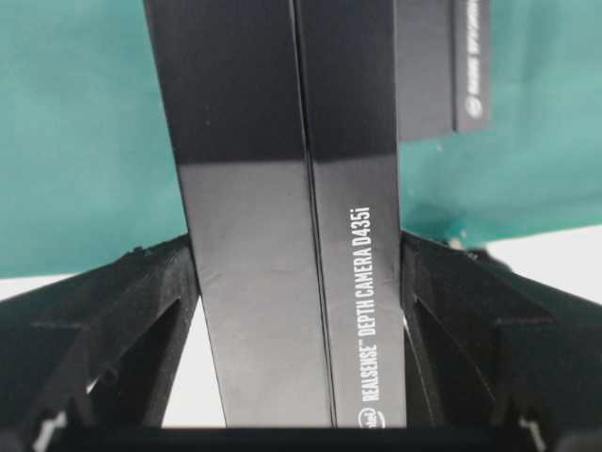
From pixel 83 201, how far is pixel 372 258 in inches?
13.41

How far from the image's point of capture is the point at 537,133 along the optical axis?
1.459 ft

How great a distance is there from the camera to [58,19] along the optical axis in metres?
0.380

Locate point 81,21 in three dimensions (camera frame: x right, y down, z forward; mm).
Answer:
(-135, -128, 382)

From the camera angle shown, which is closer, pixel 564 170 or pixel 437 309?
pixel 437 309

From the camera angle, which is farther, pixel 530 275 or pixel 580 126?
pixel 530 275

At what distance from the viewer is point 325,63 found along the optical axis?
5.38 inches

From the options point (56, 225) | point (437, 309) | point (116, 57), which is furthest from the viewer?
point (56, 225)

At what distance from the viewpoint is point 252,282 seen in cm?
15.8

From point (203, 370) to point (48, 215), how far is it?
0.191 metres

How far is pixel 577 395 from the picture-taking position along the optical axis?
8.6cm

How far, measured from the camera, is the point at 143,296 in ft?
0.428

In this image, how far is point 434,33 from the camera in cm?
32.1

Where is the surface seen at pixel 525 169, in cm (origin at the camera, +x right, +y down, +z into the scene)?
(17.9, -4.0, 45.9)

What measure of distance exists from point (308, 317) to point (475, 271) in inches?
2.17

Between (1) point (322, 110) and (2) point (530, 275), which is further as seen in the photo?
(2) point (530, 275)

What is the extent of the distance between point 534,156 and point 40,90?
1.179 ft

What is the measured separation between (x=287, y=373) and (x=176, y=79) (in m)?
0.086

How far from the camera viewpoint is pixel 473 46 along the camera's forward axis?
0.324 meters

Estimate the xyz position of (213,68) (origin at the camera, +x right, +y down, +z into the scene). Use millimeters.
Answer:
(-18, -35, 137)

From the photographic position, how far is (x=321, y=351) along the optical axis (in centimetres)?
16.7

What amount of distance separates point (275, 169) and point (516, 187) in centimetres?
36.7

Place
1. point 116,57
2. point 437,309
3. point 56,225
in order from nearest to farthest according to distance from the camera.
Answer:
point 437,309 → point 116,57 → point 56,225
